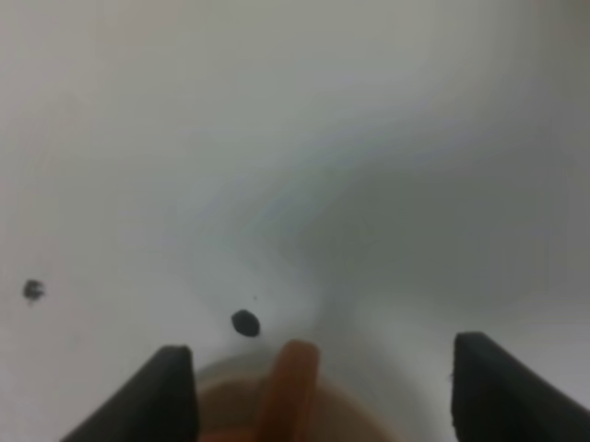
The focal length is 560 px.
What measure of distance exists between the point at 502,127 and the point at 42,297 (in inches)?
6.88

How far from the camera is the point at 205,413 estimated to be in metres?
0.188

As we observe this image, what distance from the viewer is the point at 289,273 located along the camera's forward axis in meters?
0.199

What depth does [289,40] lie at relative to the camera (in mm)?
210

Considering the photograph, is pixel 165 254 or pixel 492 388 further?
pixel 165 254

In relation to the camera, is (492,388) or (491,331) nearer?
(492,388)

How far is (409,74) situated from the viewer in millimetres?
206

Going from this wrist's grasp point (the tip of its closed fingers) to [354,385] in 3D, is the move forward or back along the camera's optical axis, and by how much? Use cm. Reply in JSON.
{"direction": "forward", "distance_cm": 7.2}

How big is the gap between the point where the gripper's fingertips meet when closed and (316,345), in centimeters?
7.6

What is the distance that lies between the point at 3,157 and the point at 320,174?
115 mm

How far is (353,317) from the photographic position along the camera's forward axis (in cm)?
19.5

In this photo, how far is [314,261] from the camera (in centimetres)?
19.9

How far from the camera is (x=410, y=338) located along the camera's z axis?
193 millimetres

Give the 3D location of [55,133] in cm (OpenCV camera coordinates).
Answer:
(-8.7, -3.2, 20.5)

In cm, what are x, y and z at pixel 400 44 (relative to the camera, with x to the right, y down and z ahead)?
(3.8, -6.5, 20.7)

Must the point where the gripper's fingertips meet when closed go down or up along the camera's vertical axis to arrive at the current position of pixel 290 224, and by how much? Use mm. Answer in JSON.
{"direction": "up", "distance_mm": 29}

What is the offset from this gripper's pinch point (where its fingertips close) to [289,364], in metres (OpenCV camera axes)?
(-0.005, 0.018, 0.070)

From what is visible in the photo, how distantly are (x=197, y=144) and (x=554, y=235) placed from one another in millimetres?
129

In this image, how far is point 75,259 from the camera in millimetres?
202

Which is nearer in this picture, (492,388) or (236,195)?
(492,388)

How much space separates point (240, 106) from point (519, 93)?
0.101 meters

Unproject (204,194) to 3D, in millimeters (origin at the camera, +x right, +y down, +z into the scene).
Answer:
(-34, -10, 204)

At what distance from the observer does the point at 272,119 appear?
0.678ft

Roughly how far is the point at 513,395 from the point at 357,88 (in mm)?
140

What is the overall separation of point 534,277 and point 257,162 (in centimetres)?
10.4
